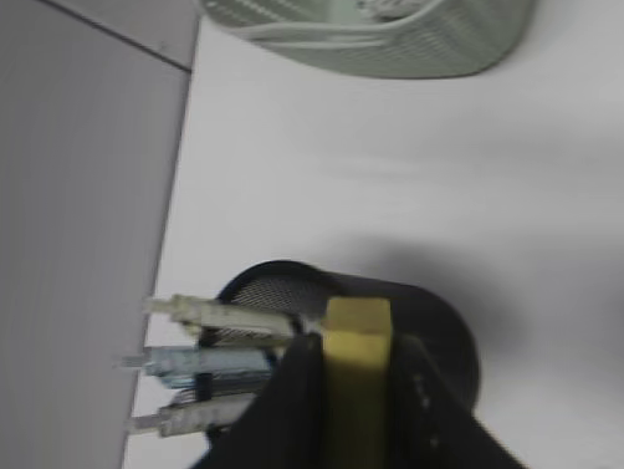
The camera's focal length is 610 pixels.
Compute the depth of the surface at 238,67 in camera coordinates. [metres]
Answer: 0.39 metres
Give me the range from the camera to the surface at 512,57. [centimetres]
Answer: 29 centimetres
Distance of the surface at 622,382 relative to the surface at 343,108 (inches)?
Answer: 8 inches
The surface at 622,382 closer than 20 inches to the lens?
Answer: yes
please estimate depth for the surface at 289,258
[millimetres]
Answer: 349 millimetres
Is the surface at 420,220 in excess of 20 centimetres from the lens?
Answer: yes
